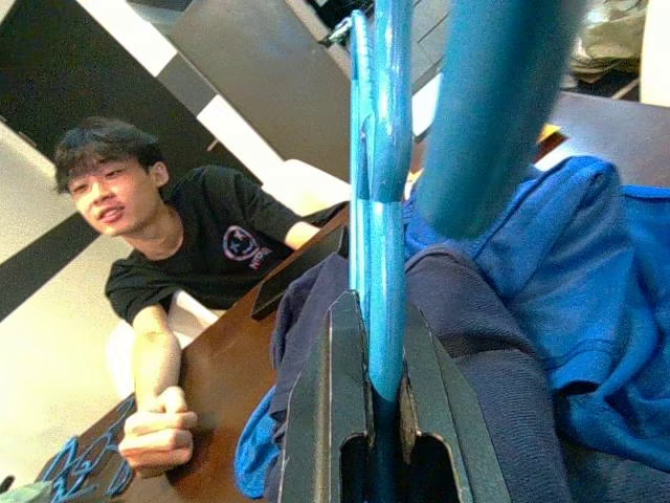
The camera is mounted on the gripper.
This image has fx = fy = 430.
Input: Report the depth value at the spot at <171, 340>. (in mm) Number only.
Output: 755
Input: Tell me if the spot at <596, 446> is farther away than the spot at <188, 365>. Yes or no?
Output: no
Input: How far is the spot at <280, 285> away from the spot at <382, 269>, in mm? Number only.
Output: 543
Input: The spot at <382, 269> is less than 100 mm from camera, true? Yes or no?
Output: yes
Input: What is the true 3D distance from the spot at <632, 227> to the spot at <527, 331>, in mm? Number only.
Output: 75
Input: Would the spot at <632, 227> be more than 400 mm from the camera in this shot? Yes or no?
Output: no
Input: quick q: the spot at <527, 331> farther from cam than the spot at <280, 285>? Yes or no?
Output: no
